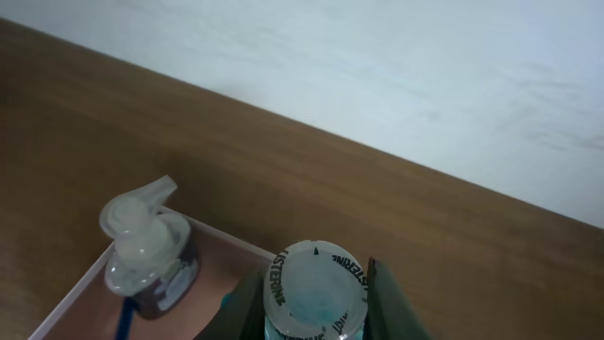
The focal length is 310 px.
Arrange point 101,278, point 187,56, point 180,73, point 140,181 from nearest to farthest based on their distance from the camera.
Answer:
1. point 101,278
2. point 140,181
3. point 187,56
4. point 180,73

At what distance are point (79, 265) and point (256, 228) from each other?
0.207 meters

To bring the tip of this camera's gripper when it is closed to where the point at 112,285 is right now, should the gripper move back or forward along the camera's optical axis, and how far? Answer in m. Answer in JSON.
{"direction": "forward", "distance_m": 0.160}

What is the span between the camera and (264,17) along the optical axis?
1.422 ft

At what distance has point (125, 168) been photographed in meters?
0.441

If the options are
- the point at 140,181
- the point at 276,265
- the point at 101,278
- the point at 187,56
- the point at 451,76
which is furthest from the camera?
the point at 187,56

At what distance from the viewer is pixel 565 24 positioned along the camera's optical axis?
1.051 ft

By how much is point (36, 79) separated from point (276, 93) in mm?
425

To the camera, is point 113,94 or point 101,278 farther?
point 113,94

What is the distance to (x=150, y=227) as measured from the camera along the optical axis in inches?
9.60

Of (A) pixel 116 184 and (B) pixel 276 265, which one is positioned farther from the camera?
(A) pixel 116 184

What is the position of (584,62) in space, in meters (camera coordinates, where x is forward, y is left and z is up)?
(0.339, -0.319, 0.119)

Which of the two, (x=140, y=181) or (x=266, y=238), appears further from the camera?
(x=140, y=181)

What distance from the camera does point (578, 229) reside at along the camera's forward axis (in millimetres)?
481

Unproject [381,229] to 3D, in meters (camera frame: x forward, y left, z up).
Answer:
(0.434, -0.117, -0.086)

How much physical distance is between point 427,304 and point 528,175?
10.49 inches

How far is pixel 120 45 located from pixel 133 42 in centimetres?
3.7

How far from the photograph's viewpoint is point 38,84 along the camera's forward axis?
1.728 ft

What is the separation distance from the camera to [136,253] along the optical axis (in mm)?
244

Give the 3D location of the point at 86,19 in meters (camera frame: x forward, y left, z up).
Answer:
(0.556, 0.391, 0.274)

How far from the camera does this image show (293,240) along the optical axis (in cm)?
40.6

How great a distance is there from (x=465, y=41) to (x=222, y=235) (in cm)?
35.9

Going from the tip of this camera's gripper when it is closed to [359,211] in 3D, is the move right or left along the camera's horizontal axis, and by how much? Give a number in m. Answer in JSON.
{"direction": "right", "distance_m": 0.088}

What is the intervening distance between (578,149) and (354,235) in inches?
12.79

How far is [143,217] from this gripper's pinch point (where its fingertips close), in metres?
0.175

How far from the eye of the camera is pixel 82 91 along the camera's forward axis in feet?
1.741

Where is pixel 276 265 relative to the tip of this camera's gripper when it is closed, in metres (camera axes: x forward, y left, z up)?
(-0.009, 0.006, 0.008)
